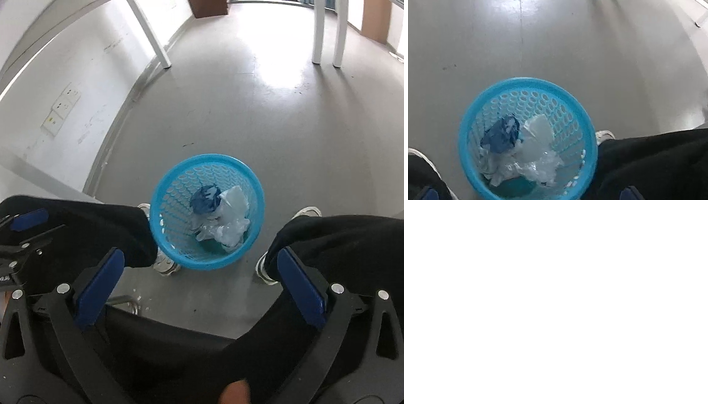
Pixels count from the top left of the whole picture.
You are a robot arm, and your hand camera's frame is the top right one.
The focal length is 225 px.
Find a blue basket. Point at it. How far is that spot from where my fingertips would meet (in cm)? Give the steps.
Where the fingertips would meet: at (527, 186), depth ≈ 13.1 cm
Blue basket: at (527, 91), depth ≈ 47.3 cm
Forward = object depth − fingertip depth = 47.3 − 13.1 = 34.2 cm
Right of the fingertips ≈ 0.0 cm
Down from the fingertips ≈ -11.3 cm
Total distance = √(forward² + right² + down²) = √(34.2² + 0.0² + (-11.3)²) = 36.0 cm
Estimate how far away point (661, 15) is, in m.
1.20
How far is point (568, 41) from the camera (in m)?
0.87
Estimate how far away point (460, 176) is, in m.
0.59
